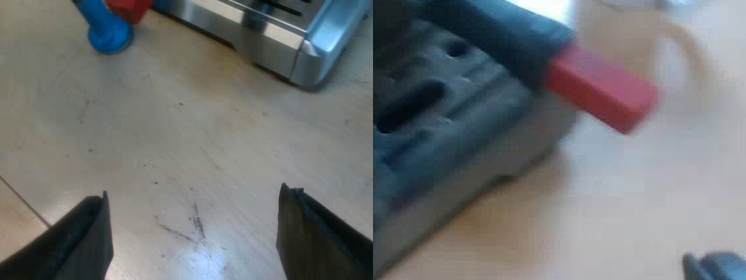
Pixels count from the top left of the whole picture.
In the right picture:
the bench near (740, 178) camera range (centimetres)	52
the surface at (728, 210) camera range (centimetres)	50
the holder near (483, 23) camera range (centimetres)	35
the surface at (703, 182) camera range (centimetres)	52
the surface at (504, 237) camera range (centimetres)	46
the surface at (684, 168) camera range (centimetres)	52
